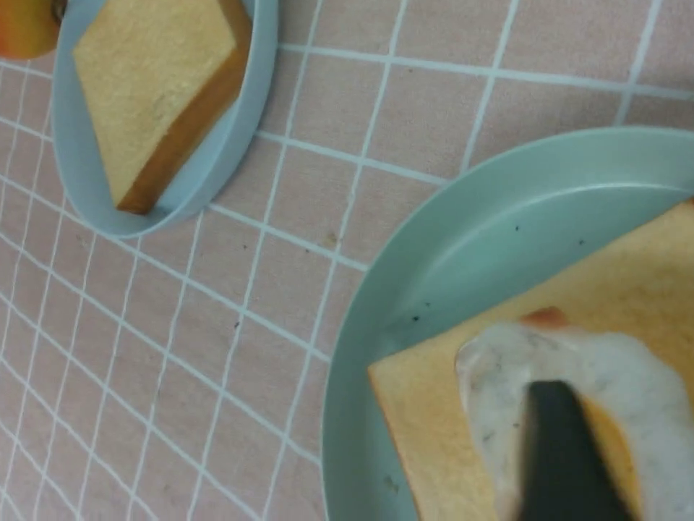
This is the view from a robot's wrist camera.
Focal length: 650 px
depth of the spot at x=184, y=100 = 12.4in.
farther from lens, the spot at x=632, y=359 or the spot at x=330, y=165 = The spot at x=330, y=165.
the spot at x=664, y=54 compared to the spot at x=6, y=228, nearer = The spot at x=664, y=54.
estimated depth of the spot at x=460, y=391 = 7.0in.
the spot at x=460, y=391–the spot at x=574, y=166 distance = 2.9in.
